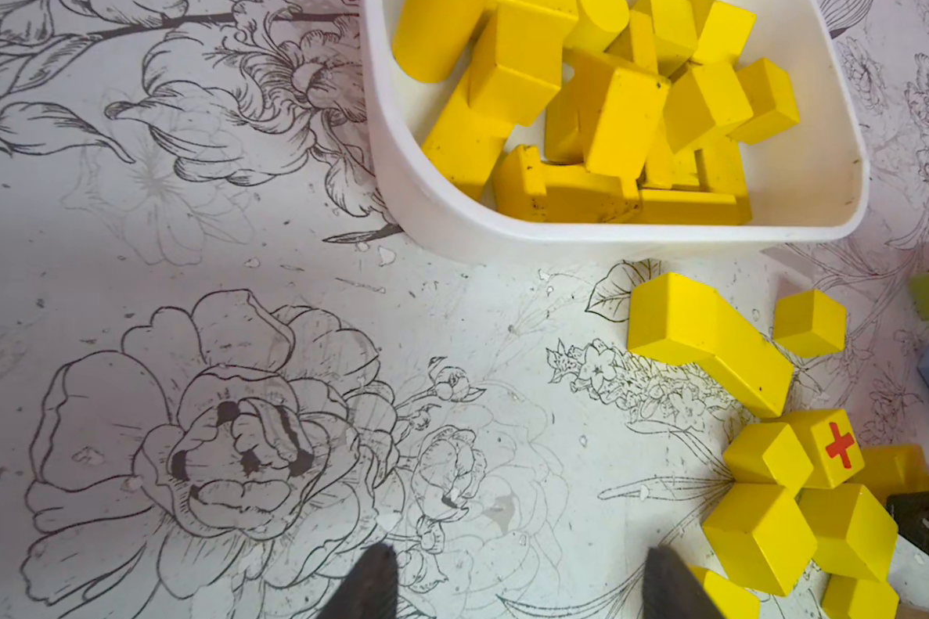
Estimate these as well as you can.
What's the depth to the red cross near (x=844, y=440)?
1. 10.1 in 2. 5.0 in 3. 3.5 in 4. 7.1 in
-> 1
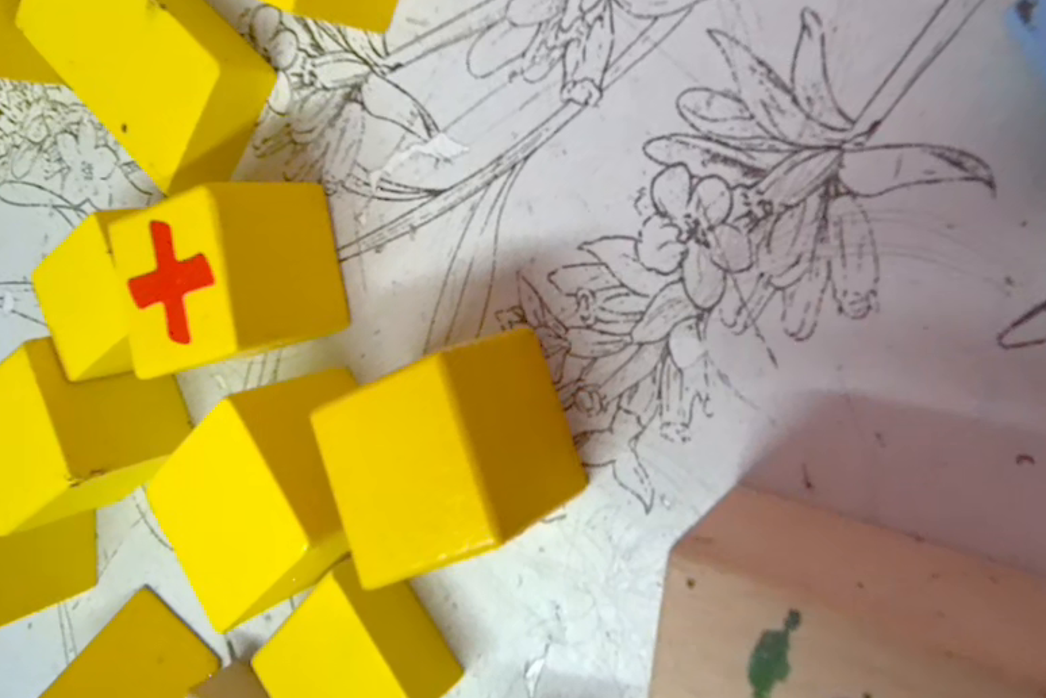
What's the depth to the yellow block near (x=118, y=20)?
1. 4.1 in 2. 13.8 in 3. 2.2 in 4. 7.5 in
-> 4
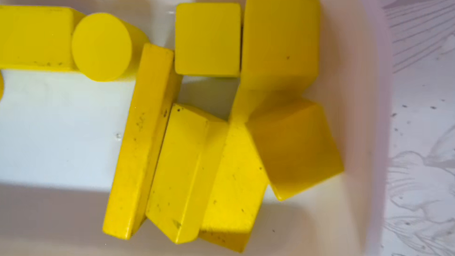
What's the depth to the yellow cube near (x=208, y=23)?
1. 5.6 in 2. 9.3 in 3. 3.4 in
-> 1
